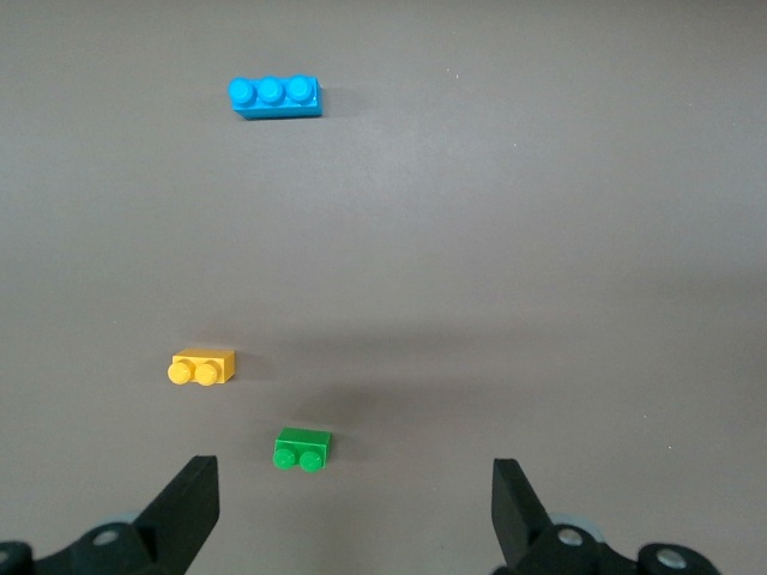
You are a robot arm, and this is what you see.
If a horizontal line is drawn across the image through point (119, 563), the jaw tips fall above it.
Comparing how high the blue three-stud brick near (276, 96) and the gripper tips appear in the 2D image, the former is higher.
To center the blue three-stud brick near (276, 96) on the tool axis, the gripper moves 4.3 inches left and 9.6 inches up.
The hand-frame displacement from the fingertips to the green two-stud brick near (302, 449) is 3.6 inches left, 6.3 inches down and 15.0 inches forward.
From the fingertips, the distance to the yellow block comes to 16.9 inches.
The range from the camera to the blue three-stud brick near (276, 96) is 19.6 inches.
